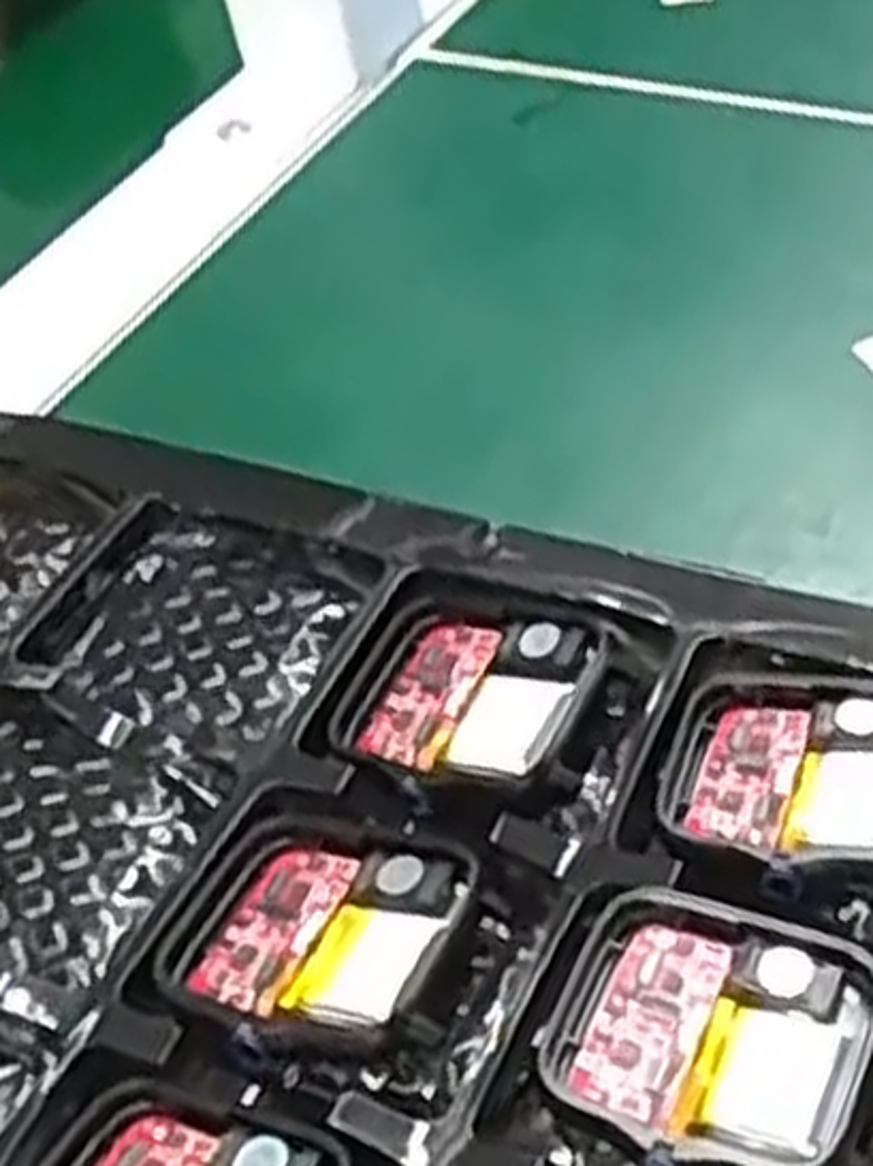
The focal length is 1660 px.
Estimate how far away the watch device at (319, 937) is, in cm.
24.5
